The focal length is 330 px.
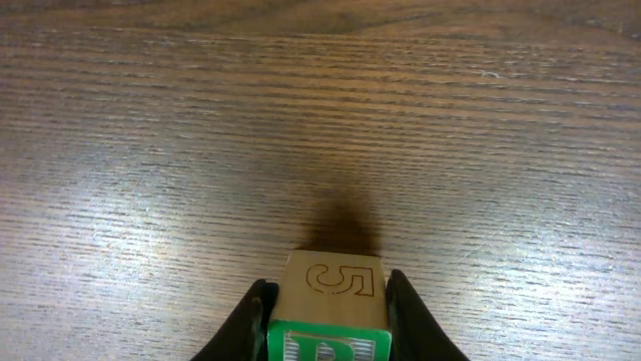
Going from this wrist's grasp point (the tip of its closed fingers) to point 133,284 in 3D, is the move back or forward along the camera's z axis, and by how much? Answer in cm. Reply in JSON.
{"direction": "forward", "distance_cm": 2.6}

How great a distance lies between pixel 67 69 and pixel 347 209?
0.307 feet

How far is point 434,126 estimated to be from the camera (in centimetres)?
9.0

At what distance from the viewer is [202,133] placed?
0.10 meters

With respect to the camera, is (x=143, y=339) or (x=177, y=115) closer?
(x=177, y=115)

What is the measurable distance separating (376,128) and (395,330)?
0.171ft

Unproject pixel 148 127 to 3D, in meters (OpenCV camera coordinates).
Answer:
(-0.053, -0.017, 0.099)

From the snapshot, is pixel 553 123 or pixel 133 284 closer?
pixel 553 123

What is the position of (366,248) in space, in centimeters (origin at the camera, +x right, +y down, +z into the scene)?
(1.5, 2.1, 10.5)

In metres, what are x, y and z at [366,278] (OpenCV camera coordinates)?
(0.013, 0.027, 0.091)

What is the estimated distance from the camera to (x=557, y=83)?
83 millimetres

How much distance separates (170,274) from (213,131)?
0.187 feet

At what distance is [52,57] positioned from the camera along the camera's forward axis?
9.5cm

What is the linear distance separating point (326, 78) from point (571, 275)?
0.316 feet

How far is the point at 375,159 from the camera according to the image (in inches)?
3.74

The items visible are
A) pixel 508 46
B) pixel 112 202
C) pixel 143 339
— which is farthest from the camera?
pixel 143 339

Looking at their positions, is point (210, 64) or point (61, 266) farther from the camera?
point (61, 266)

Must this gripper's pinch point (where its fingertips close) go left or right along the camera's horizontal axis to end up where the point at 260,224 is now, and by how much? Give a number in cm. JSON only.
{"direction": "left", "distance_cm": 1.8}

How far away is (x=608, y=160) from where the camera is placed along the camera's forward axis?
0.287 ft

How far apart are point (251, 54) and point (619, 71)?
0.09 meters

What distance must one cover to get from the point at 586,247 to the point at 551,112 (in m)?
0.04

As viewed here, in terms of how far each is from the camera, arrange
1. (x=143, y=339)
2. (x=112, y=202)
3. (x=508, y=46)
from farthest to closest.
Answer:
(x=143, y=339) > (x=112, y=202) > (x=508, y=46)

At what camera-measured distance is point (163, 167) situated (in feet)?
0.34

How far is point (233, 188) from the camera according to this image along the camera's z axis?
10.3 cm

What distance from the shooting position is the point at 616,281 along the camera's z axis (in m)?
0.10

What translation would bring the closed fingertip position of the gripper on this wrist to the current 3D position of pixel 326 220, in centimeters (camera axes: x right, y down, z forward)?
(0.3, -2.2, 0.8)

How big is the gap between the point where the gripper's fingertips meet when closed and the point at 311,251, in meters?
0.01
